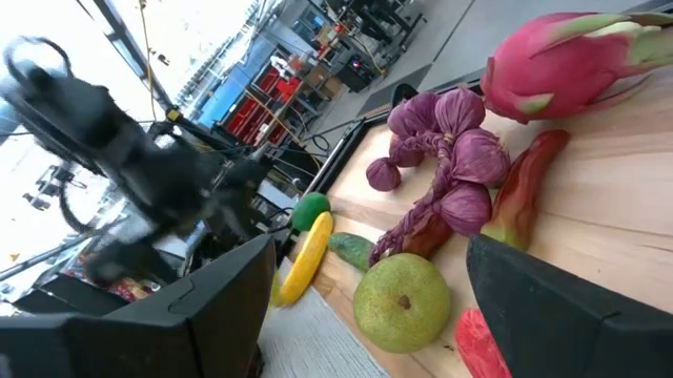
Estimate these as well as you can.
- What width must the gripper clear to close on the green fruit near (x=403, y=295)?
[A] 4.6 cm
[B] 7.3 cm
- B
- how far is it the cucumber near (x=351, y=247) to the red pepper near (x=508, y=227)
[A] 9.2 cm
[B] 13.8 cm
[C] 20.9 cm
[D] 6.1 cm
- C
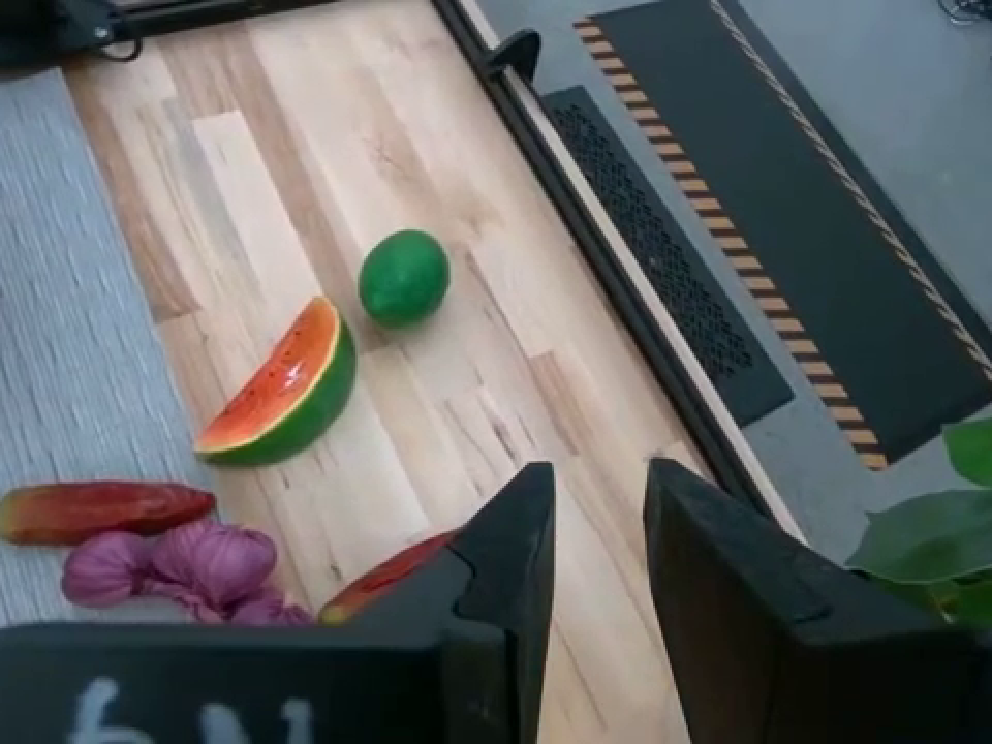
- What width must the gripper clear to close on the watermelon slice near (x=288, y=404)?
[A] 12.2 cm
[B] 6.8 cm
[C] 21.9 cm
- B
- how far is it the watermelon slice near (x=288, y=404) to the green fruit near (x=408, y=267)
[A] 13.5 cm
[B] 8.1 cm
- A
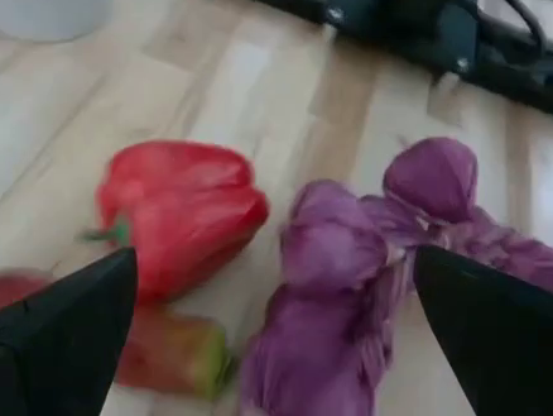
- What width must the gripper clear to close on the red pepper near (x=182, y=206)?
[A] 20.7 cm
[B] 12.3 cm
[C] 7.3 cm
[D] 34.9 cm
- C
